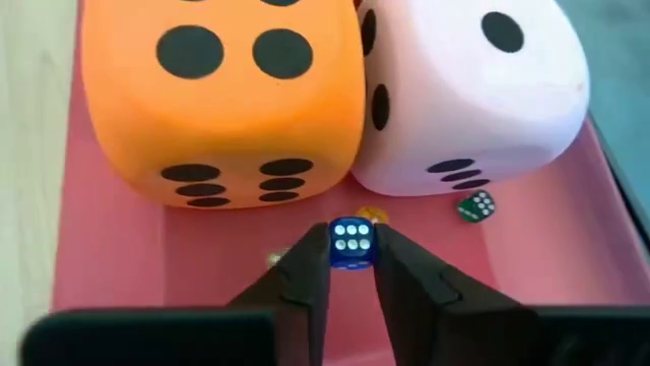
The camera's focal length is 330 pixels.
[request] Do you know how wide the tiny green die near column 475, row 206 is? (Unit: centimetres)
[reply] 2.0 cm
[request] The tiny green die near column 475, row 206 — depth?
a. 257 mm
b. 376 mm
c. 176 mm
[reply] c
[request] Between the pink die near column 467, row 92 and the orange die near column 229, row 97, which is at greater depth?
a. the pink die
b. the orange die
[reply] a
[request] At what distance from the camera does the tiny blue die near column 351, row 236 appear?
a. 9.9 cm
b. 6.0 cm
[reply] a
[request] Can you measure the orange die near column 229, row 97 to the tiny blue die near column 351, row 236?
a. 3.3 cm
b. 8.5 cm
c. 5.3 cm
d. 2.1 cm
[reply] c
